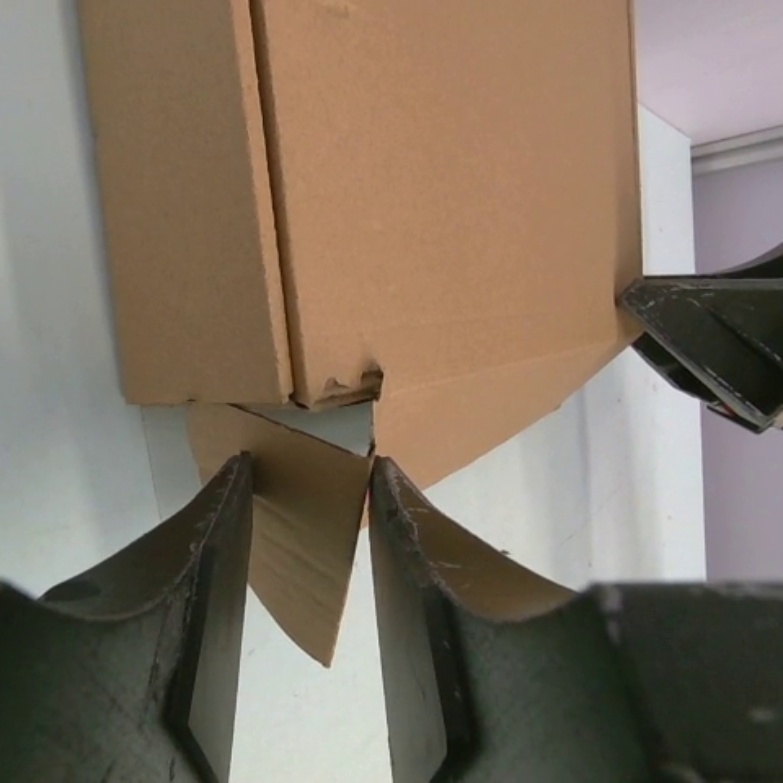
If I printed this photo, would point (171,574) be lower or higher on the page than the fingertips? lower
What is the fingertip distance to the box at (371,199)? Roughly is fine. around 7 centimetres
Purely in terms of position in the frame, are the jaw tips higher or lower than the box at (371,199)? lower
